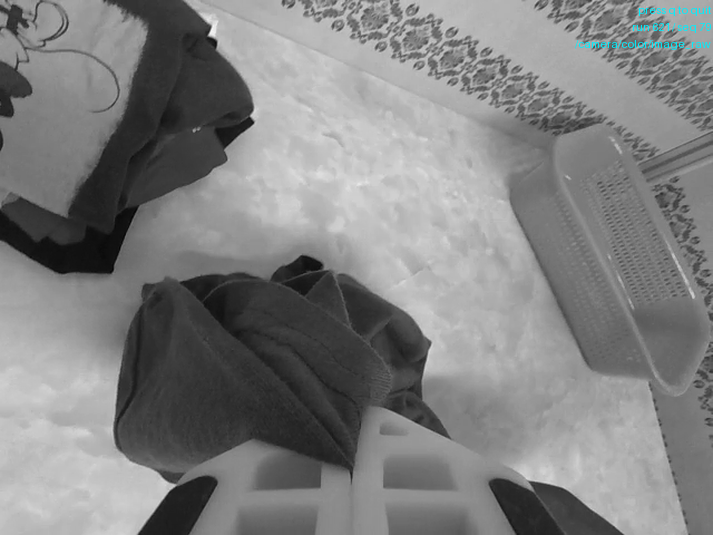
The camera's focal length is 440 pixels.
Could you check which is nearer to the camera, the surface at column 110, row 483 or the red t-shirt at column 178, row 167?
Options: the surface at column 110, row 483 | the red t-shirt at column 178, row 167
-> the surface at column 110, row 483
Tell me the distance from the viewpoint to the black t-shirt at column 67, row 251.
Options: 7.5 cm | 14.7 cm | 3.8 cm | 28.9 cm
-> 28.9 cm
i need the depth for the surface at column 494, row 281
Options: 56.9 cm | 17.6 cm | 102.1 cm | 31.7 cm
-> 56.9 cm
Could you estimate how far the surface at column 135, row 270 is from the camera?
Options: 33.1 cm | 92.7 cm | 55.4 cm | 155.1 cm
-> 33.1 cm
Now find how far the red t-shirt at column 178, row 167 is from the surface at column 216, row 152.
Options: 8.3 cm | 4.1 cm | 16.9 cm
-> 4.1 cm
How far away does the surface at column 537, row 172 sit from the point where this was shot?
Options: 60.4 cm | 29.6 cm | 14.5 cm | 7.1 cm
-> 60.4 cm
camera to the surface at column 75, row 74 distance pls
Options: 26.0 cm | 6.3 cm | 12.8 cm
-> 26.0 cm
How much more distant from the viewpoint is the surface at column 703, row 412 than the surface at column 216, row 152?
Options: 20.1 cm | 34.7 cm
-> 34.7 cm
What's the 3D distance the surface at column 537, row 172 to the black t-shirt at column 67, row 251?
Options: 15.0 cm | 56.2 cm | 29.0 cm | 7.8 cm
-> 56.2 cm
